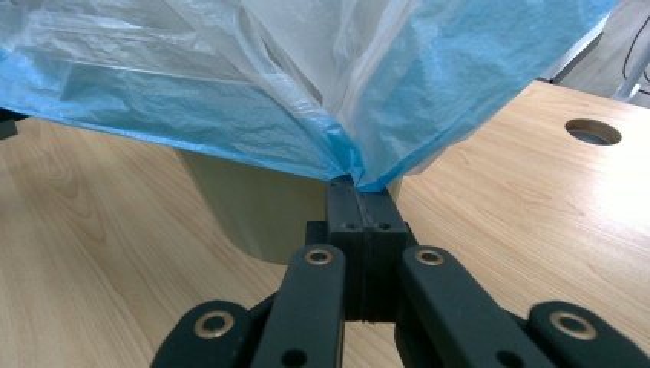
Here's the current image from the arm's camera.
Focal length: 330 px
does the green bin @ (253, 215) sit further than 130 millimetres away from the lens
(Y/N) Y
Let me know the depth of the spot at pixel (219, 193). About 21.0 centimetres.
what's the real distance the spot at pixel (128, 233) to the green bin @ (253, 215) ~14.2 centimetres
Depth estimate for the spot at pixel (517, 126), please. Approximately 36.1 centimetres.
